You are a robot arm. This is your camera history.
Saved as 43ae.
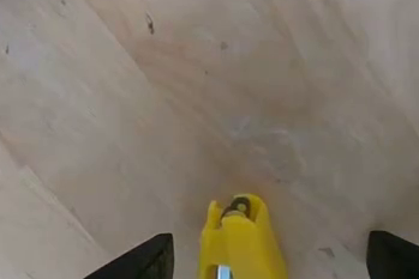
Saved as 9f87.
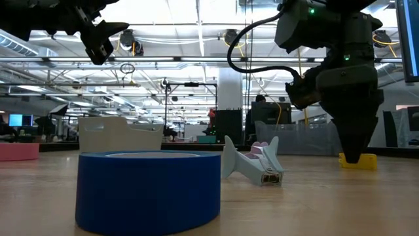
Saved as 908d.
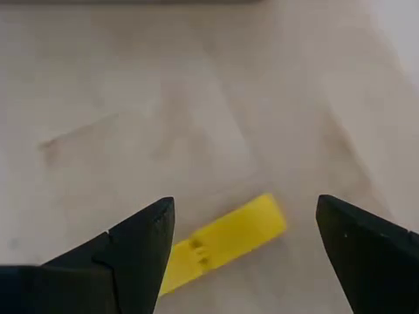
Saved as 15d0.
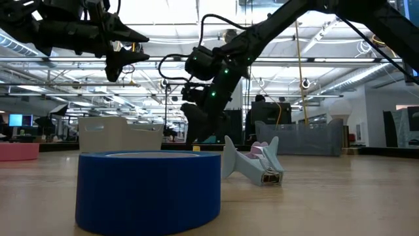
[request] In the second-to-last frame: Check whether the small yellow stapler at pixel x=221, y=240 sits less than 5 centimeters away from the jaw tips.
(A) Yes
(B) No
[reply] (A) Yes
